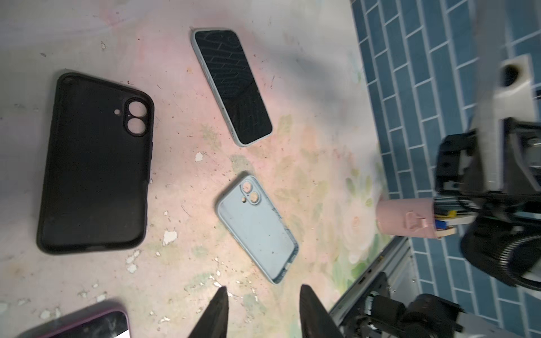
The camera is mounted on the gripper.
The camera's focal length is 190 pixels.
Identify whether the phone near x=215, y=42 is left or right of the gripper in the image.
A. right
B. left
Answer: B
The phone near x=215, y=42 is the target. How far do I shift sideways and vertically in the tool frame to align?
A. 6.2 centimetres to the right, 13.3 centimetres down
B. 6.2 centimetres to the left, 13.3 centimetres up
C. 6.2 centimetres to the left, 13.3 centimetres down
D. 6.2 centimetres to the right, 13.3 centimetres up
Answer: B
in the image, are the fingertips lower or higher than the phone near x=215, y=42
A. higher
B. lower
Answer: B
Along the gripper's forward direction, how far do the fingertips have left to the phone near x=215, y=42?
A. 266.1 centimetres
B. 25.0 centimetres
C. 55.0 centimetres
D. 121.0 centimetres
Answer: B
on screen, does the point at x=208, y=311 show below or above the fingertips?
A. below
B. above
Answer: A
